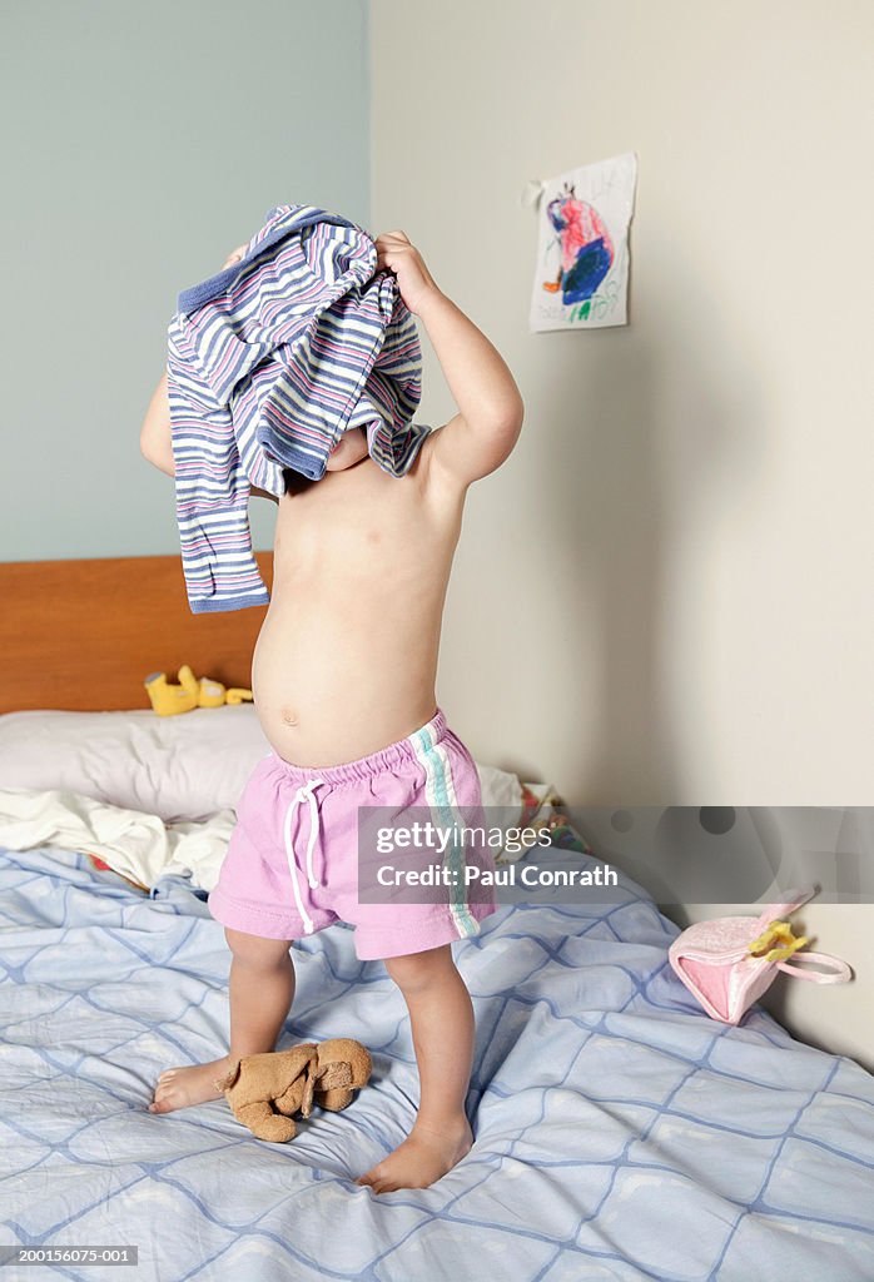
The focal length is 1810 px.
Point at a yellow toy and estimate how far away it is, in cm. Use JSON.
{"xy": [189, 692], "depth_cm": 256.3}
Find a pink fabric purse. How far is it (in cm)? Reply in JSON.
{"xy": [746, 958], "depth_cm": 182.5}
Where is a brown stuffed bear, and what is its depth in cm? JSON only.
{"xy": [293, 1084], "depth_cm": 168.5}
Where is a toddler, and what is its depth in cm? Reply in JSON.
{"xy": [357, 724], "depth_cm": 168.1}
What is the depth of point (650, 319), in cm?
207.8
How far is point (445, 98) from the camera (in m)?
2.530
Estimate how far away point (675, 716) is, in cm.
210.1
